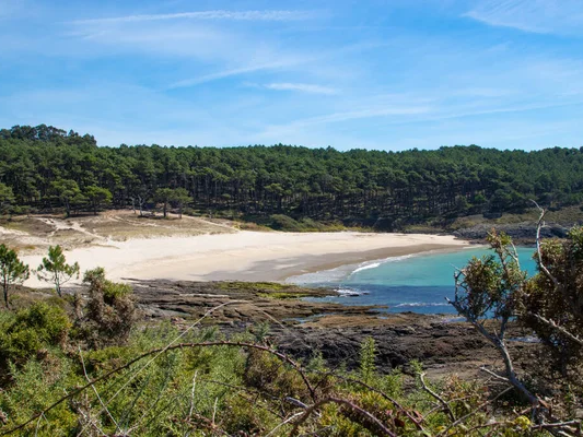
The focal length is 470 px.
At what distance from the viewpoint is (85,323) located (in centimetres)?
1385

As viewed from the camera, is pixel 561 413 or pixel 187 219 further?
pixel 187 219

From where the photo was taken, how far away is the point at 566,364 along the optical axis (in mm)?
8622

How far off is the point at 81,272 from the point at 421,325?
25200 millimetres

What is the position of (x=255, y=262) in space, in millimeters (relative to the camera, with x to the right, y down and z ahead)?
(-3488, 4290, 45092)

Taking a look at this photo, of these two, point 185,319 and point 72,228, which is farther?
point 72,228

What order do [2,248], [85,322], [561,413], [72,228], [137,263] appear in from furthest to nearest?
1. [72,228]
2. [137,263]
3. [2,248]
4. [85,322]
5. [561,413]

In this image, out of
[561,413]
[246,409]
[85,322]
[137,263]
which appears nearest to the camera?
[561,413]

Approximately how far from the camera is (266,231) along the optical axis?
69.4m

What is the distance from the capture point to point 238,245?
53019mm

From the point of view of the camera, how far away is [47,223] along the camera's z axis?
5734cm

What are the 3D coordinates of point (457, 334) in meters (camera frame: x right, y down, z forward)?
(7.38, 5.18, 20.64)

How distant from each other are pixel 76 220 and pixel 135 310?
5309 cm

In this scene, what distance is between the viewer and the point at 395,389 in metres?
7.76

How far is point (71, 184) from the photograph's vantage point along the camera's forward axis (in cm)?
6701

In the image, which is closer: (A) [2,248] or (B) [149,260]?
(A) [2,248]

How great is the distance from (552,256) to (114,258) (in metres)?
38.5

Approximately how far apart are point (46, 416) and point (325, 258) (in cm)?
4601

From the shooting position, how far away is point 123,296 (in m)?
14.0

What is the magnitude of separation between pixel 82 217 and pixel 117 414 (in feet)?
211

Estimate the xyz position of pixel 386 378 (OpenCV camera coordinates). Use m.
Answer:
(1.83, 3.08, 8.93)

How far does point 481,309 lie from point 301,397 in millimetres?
4906

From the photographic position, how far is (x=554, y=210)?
258ft
